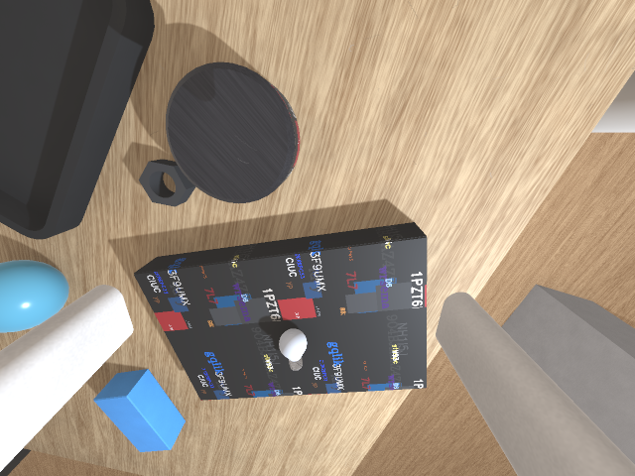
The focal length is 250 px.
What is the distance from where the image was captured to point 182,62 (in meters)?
0.171

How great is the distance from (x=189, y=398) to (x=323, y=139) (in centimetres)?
35.7

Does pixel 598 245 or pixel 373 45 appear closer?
pixel 373 45

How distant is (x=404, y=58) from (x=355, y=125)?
5.0 cm

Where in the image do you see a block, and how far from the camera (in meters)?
(141, 411), 0.282 meters

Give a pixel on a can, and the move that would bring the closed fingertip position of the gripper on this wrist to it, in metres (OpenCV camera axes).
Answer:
[231, 132], offset (-0.043, -0.092, 0.071)

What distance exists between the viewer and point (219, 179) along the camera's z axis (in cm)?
16.7

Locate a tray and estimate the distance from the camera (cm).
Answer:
[53,100], 18.3 cm

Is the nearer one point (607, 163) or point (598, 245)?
point (607, 163)

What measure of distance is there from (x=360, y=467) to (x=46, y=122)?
267.3cm

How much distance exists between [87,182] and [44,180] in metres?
0.045

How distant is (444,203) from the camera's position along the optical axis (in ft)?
0.654

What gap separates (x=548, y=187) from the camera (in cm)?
19.0

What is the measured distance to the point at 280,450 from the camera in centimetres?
35.5

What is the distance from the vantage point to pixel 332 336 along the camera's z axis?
22.3cm

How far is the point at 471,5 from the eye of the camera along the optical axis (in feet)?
0.493

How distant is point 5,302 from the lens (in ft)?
0.651

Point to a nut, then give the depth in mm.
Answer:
[159,185], 200 mm

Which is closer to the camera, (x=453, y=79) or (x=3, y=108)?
(x=453, y=79)

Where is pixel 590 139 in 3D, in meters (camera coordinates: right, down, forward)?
(1.061, -0.383, 0.954)

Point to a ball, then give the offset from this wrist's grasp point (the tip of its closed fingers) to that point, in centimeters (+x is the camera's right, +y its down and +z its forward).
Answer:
[30, 294], offset (-23.2, 2.1, 12.5)

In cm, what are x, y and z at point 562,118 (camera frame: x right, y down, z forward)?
(17.0, -8.3, 17.1)

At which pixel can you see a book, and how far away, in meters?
[305,292], 0.205 meters
